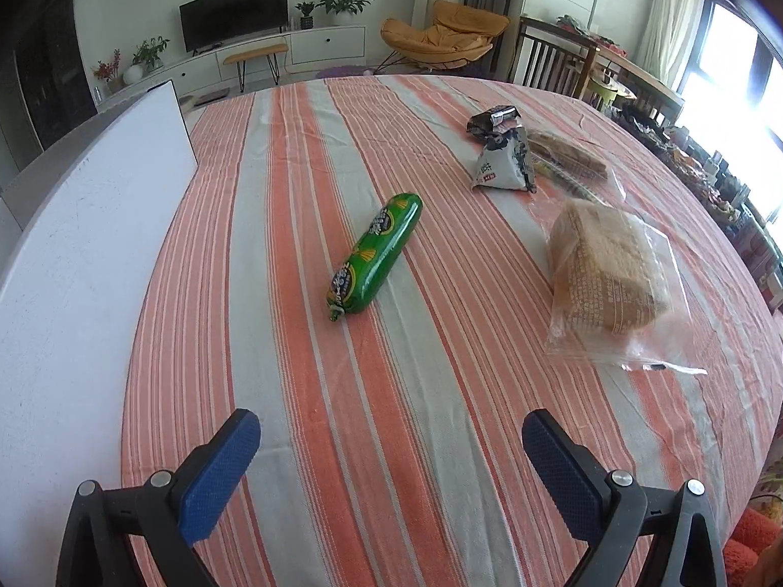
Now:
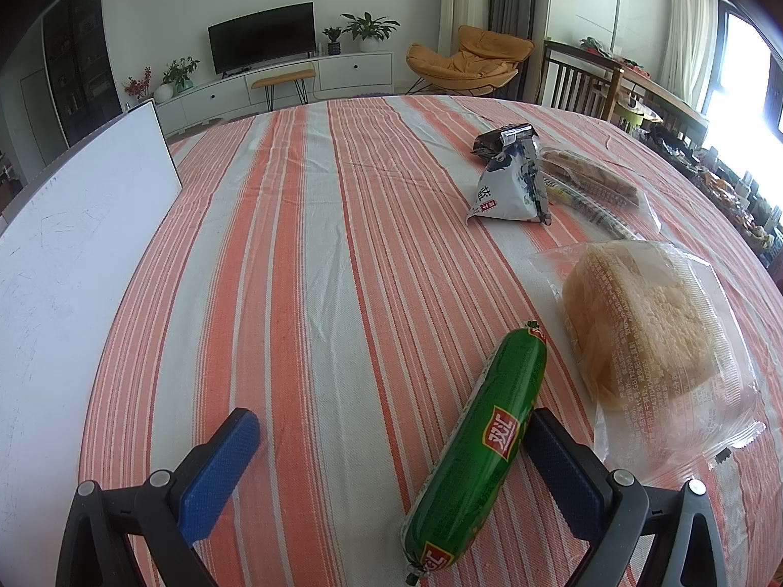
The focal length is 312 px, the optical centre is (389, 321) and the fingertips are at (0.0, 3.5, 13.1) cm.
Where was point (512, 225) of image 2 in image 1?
[507, 193]
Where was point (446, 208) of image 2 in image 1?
[453, 178]
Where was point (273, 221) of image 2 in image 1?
[309, 186]
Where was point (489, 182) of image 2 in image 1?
[489, 159]
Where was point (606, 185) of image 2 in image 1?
[580, 162]
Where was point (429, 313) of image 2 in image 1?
[457, 260]
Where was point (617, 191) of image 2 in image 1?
[589, 167]
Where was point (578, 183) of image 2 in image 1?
[556, 159]
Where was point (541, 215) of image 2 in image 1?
[528, 186]
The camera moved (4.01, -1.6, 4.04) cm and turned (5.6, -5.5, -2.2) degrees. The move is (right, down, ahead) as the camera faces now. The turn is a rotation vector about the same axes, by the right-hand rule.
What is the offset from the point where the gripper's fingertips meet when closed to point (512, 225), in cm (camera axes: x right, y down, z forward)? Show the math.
In image 1: (507, 193)
Lens distortion: too large to triangulate
Estimated depth ≈ 18.1 cm
Right of the camera ≈ 7.8 cm
Down from the camera ≈ -6.1 cm
From the fingertips = (right, down, depth) - fingertips = (7.8, -6.1, 18.1) - (0.0, 3.5, 13.1) = (7.8, -9.6, 5.0) cm
Would the fingertips close on that exact spot? no
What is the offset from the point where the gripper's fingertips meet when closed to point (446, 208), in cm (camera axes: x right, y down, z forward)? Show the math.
In image 1: (453, 178)
Lens distortion: too large to triangulate
Estimated depth ≈ 19.0 cm
Right of the camera ≈ 3.7 cm
Down from the camera ≈ -7.3 cm
From the fingertips = (right, down, depth) - fingertips = (3.7, -7.3, 19.0) - (0.0, 3.5, 13.1) = (3.7, -10.8, 5.9) cm
Would the fingertips close on that exact spot? no
